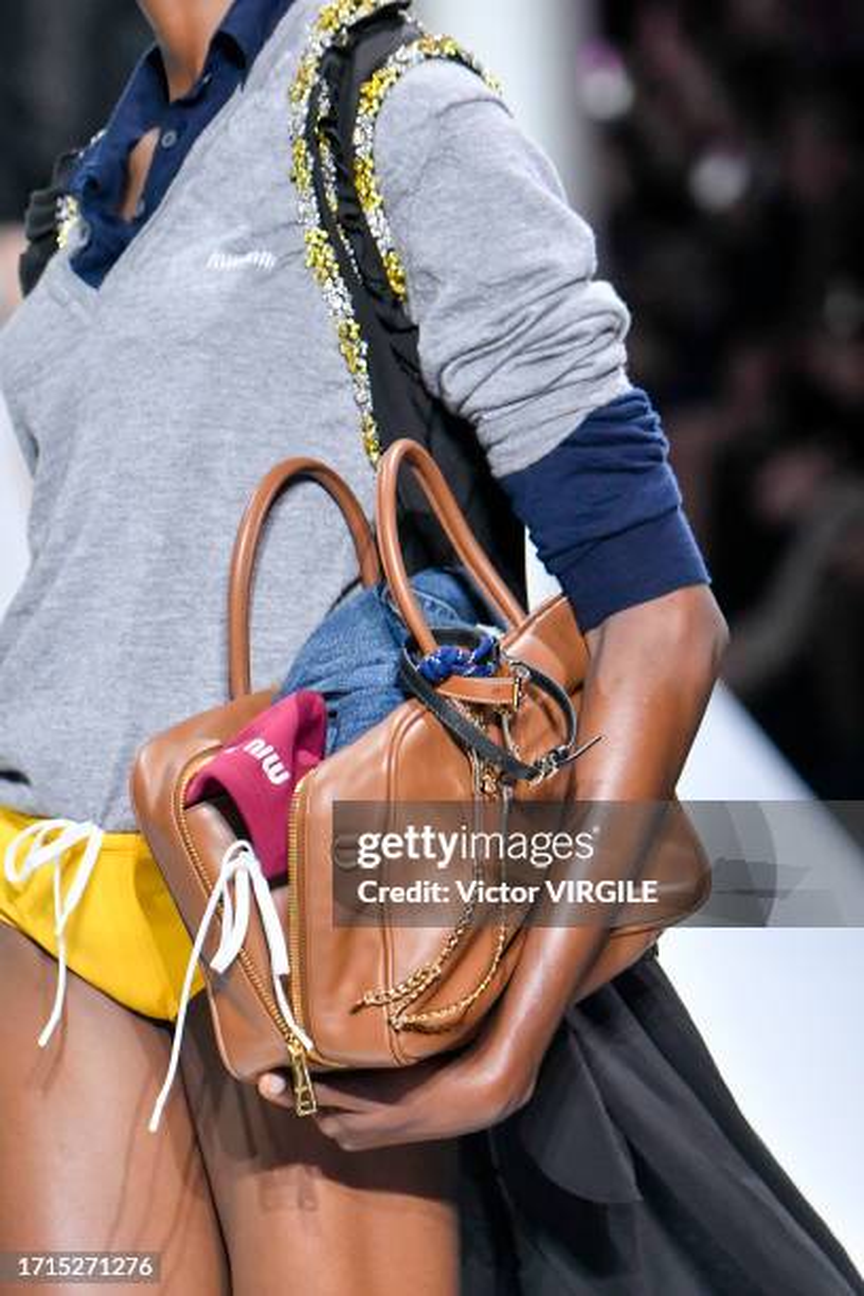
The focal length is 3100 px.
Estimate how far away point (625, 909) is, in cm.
188.4
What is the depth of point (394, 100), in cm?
189.0
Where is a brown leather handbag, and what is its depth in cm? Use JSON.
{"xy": [386, 771], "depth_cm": 176.1}
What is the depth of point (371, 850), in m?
1.77
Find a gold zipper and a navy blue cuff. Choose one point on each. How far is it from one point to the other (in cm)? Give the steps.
Gold zipper: pixel (259, 985), depth ~ 178.4 cm
Navy blue cuff: pixel (632, 568), depth ~ 186.7 cm
Offset in the image plane ~ 32.7 cm
Depth offset = 186.7 - 178.4 = 8.3 cm
Total distance = sqrt(offset in the image plane**2 + depth offset**2) = sqrt(32.7**2 + 8.3**2) = 33.7 cm
